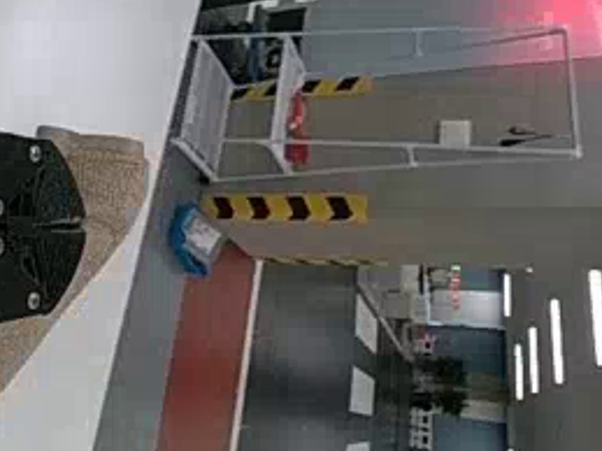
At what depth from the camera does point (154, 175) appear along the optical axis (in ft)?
2.052

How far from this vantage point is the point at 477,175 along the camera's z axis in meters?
2.121

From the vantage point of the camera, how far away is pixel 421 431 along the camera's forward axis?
47.391 feet

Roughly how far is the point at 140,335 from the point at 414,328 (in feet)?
42.209

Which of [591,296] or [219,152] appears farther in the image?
[591,296]

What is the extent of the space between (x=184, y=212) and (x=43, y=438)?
1775 mm

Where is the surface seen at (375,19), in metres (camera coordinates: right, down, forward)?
(0.371, -1.050, 2.609)

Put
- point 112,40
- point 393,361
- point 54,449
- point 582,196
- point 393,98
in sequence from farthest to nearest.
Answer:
1. point 393,361
2. point 393,98
3. point 582,196
4. point 112,40
5. point 54,449

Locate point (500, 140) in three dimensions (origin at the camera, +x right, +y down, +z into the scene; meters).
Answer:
(0.809, -0.347, 2.142)

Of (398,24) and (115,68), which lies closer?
(115,68)

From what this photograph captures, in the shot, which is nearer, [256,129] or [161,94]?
[161,94]

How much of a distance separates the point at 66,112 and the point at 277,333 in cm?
333.2

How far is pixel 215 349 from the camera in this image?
105.01 inches

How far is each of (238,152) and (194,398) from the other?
4.062 ft

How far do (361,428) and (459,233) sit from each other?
583.3cm

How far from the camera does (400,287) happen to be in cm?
762.6

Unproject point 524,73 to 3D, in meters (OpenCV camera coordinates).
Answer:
(0.952, -0.656, 2.258)

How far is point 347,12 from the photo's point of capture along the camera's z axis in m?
2.669

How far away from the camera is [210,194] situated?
242.9 cm

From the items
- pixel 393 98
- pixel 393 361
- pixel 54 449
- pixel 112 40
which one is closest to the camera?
pixel 54 449

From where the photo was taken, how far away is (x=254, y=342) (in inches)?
127.34

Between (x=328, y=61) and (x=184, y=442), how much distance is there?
1981 mm

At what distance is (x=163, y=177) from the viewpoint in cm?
212.0
